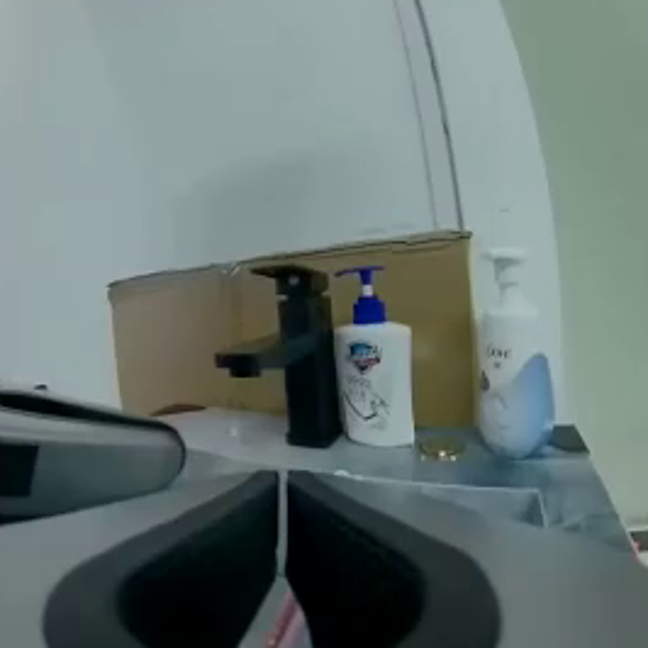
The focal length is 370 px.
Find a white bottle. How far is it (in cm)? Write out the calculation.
Location: (369, 347)
Endpoints: (337, 357), (410, 354)
Size in the image = sqrt((410 - 337)**2 + (357 - 354)**2) = 73 px
Real size ~ 6.7 cm
Distance = focal length * real size / size in the image = 370 * 6.7 / 73 = 34.0 cm
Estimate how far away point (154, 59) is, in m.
0.627
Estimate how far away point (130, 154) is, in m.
0.652
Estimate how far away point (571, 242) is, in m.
0.329
